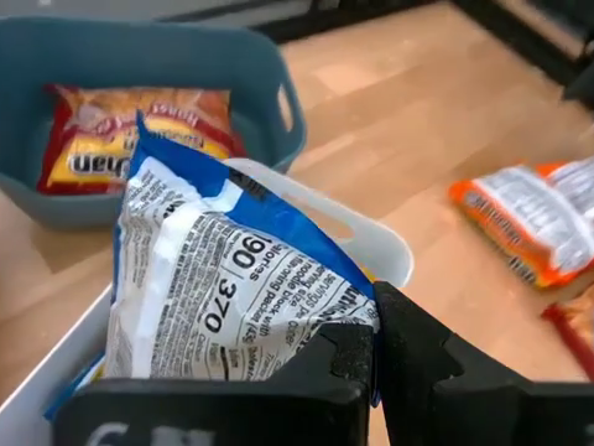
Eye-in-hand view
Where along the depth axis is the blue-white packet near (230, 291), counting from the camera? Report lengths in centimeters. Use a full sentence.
The camera sees the blue-white packet near (230, 291) at a depth of 9.7 cm.

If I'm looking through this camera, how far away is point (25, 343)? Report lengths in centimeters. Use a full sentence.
From where the picture was taken, point (25, 343) is about 25.5 cm away.

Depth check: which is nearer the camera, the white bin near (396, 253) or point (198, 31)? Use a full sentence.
In the depth comparison of the white bin near (396, 253) and point (198, 31), the closer one is the white bin near (396, 253).

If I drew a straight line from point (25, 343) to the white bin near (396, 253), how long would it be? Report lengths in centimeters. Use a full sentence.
The Euclidean distance from point (25, 343) to the white bin near (396, 253) measures 23.4 cm.

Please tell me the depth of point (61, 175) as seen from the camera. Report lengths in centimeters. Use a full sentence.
The camera is separated from point (61, 175) by 27.0 cm.

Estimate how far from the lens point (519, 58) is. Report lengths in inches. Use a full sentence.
Looking through the camera, point (519, 58) is about 23.1 in away.

